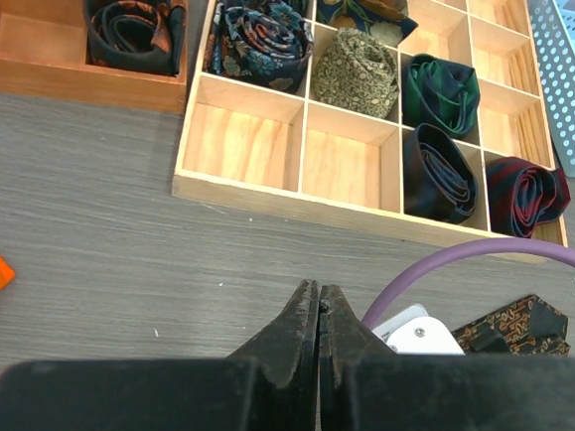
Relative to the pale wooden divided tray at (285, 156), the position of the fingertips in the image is lower.
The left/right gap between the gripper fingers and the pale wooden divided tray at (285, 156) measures 3.9 cm to the left.
